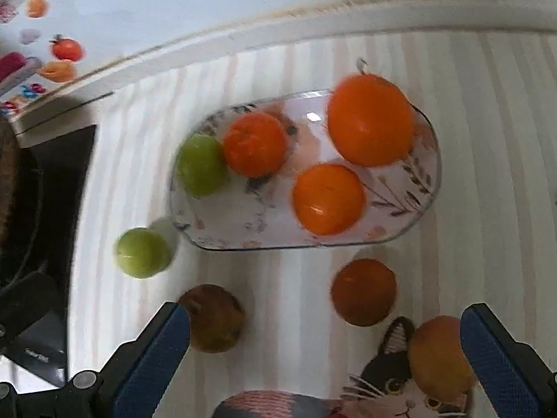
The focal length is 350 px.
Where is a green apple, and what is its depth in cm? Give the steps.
Location: (200, 165)
Edges: (190, 134), (208, 196)
Span in the image = √((208 − 190)² + (196 − 134)²) = 65 px
Physical span ≈ 6.4 cm
Distance = focal length × physical span / span in the image = 350 × 6.4 / 65 = 34.5 cm
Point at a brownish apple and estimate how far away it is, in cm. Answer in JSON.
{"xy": [214, 319], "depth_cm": 28.0}
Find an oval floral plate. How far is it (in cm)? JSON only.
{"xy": [399, 216], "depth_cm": 30.3}
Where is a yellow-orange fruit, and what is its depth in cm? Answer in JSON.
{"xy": [441, 355], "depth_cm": 23.4}
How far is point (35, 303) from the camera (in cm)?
10.8
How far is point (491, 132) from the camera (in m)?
0.324
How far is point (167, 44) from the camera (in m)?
0.408
